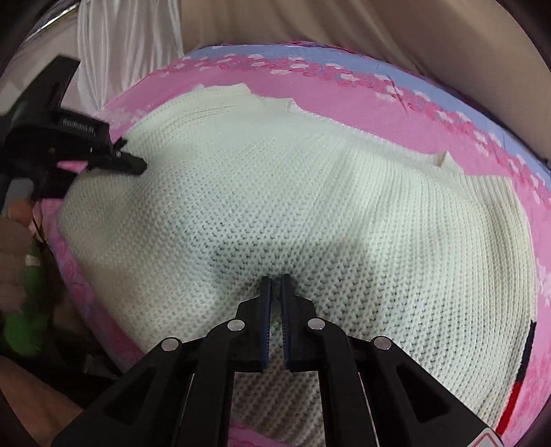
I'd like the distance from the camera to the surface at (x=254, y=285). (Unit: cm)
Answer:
11.6 cm.
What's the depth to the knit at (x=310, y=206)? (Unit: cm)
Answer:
13.1 cm.
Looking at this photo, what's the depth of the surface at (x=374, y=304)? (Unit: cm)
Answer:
10.2 cm.
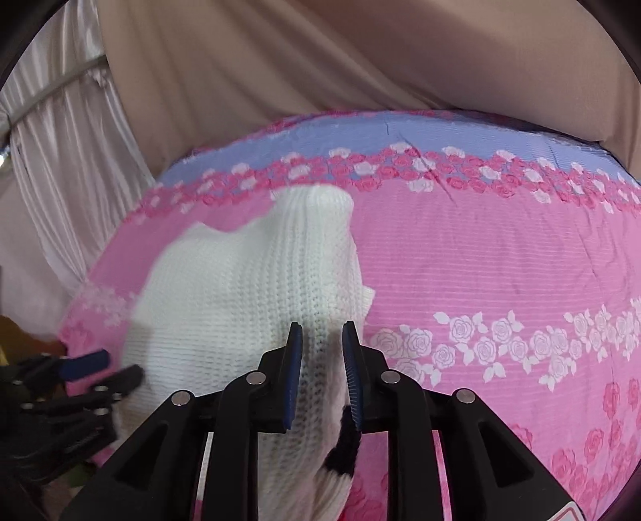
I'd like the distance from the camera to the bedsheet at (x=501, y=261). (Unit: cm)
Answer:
20.7 cm.
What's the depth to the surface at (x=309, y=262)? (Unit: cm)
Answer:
14.2 cm.
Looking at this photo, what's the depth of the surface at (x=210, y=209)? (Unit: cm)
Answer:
37.2 cm.
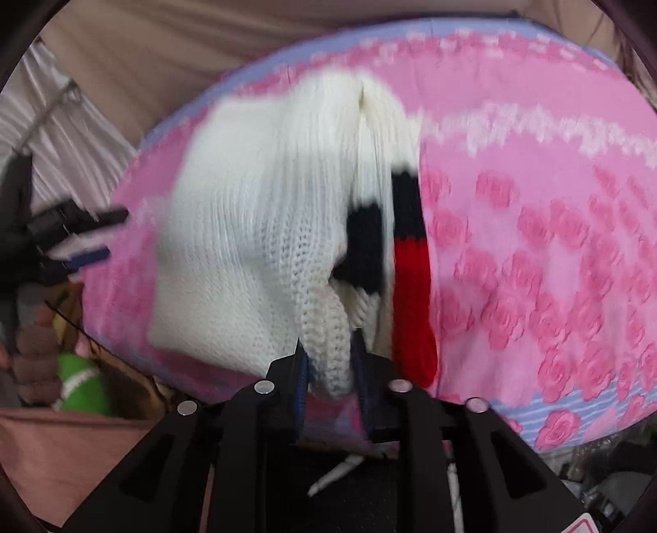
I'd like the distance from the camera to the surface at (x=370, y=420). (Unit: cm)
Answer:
6.6 cm.
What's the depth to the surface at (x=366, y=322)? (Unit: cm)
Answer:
13.3 cm.
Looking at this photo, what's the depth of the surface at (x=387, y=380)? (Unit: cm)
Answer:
8.2 cm.
